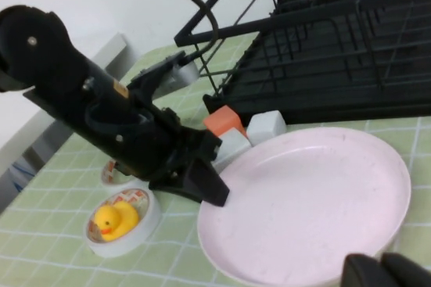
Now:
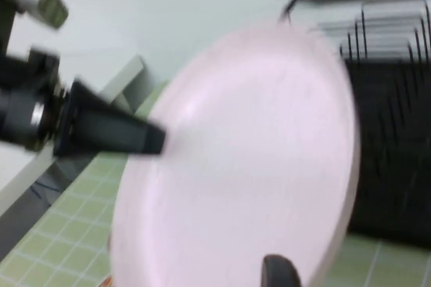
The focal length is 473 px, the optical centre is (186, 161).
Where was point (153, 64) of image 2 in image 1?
[134, 41]
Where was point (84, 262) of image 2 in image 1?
[80, 200]
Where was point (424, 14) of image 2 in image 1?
out of view
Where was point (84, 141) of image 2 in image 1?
moved
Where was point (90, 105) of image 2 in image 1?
moved
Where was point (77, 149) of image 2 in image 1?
moved
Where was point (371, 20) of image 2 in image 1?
out of view
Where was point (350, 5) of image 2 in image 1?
out of view
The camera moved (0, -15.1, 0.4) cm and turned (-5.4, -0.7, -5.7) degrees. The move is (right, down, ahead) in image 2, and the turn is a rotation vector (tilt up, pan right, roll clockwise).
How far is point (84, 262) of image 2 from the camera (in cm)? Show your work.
In image 1: (80, 200)
Lens distortion: small
Without the rotation = (80, 200) rotated by (5.4, 0.7, 5.7) degrees = (85, 145)
Disparity in y = 145 - 262 = -117 px
Pixels from centre = 145 - 161 = -16 px
Depth = (focal length × move down - pixels from centre × move ahead) / disparity = (473 × (-15.1) - (-16) × 0.4) / (-117) = (-7142.3 - (-6.4)) / (-117) = -7135.9 / (-117) = 61.0 cm
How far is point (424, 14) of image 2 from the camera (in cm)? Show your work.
In image 1: out of view, so can't triangulate
Depth by eye ≈ 62.0 cm
